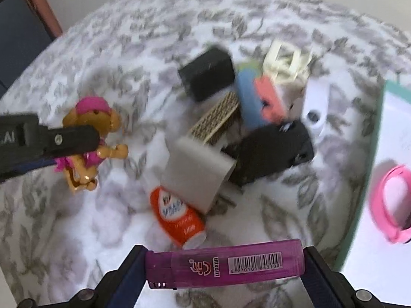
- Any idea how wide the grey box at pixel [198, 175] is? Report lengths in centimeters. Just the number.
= 4.3
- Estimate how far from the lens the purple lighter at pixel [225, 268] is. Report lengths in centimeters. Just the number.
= 10.2
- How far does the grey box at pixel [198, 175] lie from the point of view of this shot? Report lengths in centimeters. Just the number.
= 15.4
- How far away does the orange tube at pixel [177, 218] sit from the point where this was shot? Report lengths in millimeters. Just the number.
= 157
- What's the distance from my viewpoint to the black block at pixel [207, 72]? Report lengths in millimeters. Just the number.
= 200
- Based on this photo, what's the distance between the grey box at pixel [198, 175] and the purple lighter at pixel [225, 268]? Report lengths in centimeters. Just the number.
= 7.1
